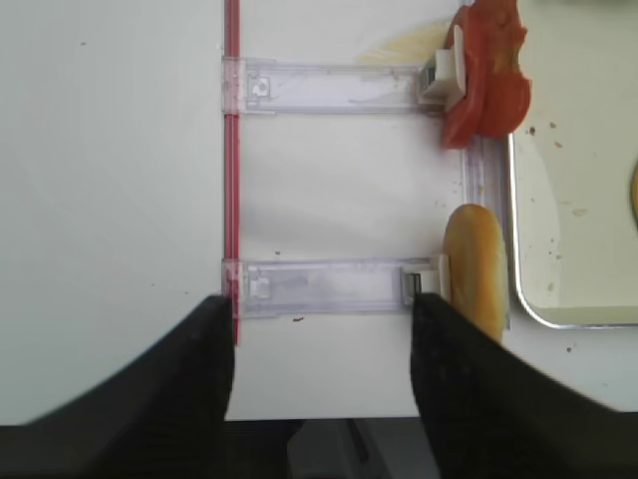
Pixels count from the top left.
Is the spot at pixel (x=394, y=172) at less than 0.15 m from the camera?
No.
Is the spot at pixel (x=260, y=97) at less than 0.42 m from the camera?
Yes.
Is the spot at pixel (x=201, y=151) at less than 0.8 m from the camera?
Yes.
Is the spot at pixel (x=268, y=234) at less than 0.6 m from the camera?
Yes.
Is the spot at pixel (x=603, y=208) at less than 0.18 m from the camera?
No.
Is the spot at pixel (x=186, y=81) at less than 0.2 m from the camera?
No.
